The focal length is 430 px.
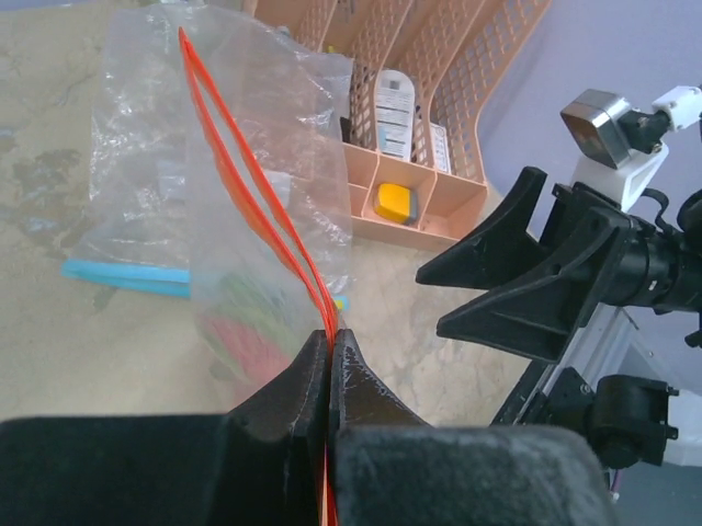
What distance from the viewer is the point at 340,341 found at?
0.13 metres

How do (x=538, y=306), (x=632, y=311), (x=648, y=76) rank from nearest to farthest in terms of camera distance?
1. (x=538, y=306)
2. (x=648, y=76)
3. (x=632, y=311)

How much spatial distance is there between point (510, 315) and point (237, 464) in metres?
0.26

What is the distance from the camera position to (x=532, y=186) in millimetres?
314

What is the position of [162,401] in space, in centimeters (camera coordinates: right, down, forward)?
(-17.1, 11.9, 37.4)

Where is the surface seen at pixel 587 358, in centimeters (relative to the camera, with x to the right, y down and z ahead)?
(35.0, 14.0, 64.1)

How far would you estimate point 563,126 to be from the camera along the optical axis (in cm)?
63.7

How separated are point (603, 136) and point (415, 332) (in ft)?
1.07

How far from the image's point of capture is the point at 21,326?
0.35m

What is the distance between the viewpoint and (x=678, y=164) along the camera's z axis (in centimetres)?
56.0

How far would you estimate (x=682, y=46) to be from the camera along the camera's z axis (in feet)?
1.65

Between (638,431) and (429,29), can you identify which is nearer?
(638,431)

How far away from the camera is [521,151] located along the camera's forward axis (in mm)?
702

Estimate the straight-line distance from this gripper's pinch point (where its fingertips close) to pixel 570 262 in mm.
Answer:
170

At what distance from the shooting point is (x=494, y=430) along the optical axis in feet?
0.11

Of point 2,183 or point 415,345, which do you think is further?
point 415,345

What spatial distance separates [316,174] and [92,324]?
9.84 inches

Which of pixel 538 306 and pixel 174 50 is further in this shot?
pixel 174 50

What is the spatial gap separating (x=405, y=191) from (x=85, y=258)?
1.176ft

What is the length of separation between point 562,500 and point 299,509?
0.04 metres

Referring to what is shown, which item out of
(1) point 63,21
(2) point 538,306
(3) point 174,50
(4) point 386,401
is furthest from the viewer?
(1) point 63,21

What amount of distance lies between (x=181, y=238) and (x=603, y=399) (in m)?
0.48

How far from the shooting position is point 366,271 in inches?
20.83

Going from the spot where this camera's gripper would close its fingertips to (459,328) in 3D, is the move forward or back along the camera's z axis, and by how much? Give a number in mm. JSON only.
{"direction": "forward", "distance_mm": 127}

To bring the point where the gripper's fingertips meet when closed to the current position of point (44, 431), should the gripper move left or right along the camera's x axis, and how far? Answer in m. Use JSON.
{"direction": "left", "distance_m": 0.016}

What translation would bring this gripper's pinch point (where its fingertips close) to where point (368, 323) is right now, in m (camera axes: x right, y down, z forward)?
(0.022, 0.042, 0.351)

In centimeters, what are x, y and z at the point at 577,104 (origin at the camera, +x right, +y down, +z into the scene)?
(13.9, -10.2, 26.6)
